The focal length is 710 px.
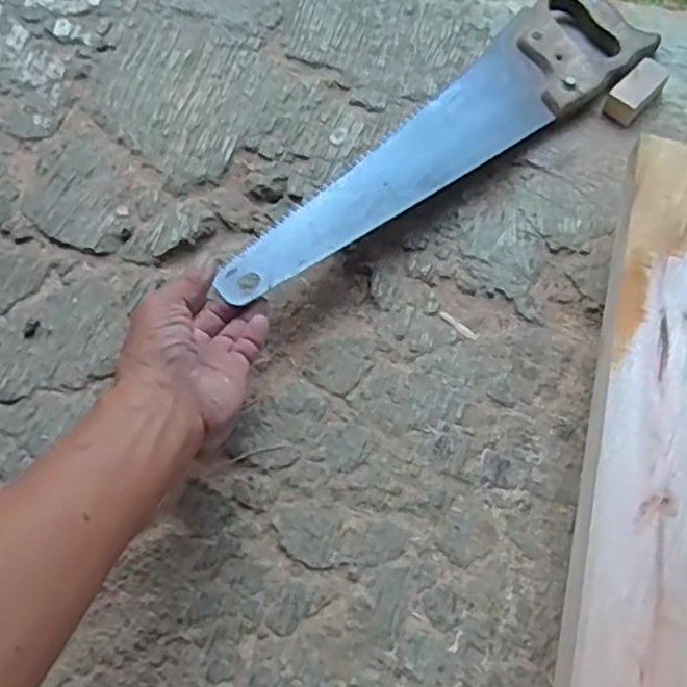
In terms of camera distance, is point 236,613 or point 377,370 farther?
point 377,370

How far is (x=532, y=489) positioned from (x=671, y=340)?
0.483ft

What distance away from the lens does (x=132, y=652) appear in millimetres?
473

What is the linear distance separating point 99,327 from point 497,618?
0.379 meters

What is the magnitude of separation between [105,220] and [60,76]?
173 mm

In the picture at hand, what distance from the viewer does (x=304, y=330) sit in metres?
0.601

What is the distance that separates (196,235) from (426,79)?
27.5 cm

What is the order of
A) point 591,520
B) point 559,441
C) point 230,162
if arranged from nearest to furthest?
point 591,520 < point 559,441 < point 230,162

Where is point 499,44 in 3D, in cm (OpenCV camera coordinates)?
(15.2, -29.2, 69.2)

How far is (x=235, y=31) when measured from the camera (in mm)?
717

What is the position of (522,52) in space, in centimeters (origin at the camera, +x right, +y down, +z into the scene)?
(17.2, -28.0, 68.2)

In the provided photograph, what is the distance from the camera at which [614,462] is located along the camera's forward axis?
1.401 ft

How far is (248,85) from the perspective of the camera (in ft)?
2.253

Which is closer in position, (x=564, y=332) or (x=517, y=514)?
(x=517, y=514)

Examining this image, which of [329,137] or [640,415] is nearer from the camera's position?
[640,415]

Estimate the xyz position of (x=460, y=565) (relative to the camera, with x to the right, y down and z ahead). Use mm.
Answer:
(83, 158, 497)

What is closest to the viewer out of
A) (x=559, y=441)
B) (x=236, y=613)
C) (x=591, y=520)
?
(x=591, y=520)

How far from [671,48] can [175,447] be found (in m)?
0.645

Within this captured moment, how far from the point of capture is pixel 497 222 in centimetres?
62.6

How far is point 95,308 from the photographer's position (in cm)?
58.8

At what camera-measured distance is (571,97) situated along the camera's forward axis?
2.142ft

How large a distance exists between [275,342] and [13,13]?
0.437 metres

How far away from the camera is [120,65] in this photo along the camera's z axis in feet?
2.289
